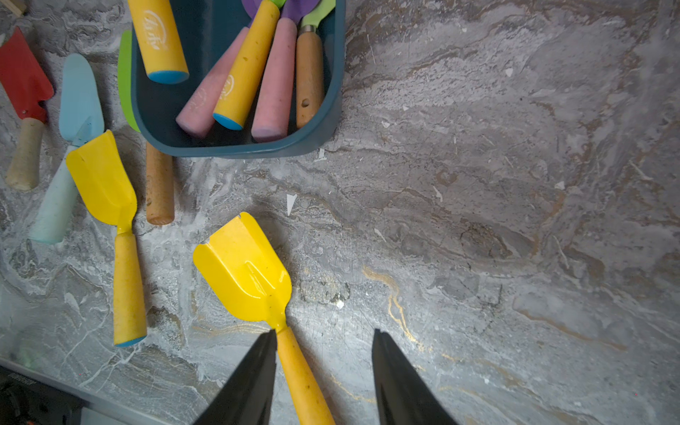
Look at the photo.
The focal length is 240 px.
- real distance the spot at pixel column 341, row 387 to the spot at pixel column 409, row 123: 218 mm.
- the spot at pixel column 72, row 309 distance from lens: 283 mm.
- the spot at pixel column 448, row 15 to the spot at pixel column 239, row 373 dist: 260 mm.
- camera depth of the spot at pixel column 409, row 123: 198 mm.
